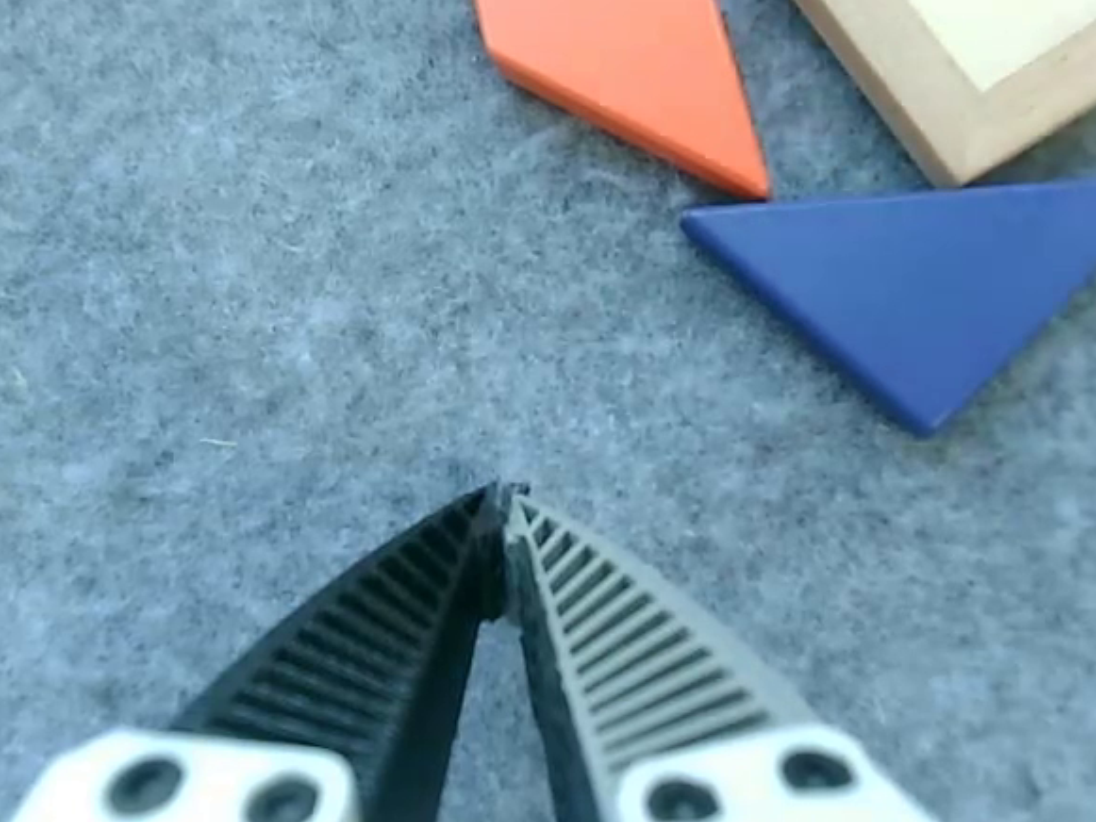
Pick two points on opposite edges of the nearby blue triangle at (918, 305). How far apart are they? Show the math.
Real size ≈ 3.4 cm
Edge pixels: (911, 193), (928, 433)
Size in the image = sqrt((928 - 911)^2 + (433 - 193)^2) = 241 px
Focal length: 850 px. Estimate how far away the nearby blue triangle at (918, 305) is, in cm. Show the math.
Distance = focal length * real size / size in the image = 850 * 3.4 / 241 = 12.0 cm
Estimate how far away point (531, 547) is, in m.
0.110
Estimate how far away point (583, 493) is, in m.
0.135
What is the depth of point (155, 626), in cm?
14.5
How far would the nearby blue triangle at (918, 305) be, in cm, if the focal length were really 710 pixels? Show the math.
Distance = focal length * real size / size in the image = 710 * 3.4 / 241 = 10.0 cm
